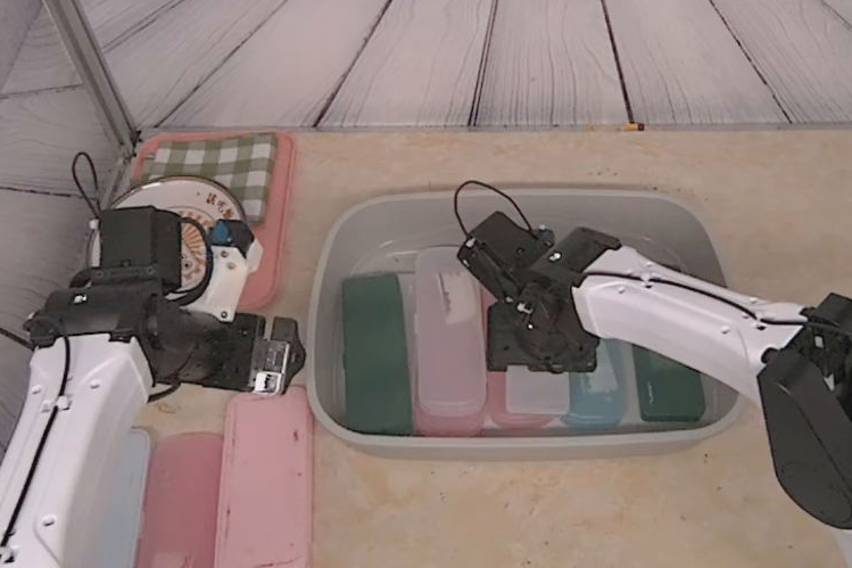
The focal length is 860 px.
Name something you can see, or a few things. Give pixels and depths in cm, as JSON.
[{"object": "grey plastic storage box", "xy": [387, 348], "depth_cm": 96.5}, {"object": "green checkered cloth", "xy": [240, 162], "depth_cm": 118.5}, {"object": "pink plastic tray", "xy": [271, 236], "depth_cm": 111.0}, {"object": "round patterned ceramic plate", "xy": [197, 203], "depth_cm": 112.1}]
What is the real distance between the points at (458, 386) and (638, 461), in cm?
20.8
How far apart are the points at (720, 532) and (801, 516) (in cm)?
31.2
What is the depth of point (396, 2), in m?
1.112
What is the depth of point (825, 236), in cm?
111.6
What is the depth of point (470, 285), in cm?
101.7
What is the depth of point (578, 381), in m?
0.958
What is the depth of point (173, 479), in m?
0.886
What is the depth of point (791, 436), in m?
0.538
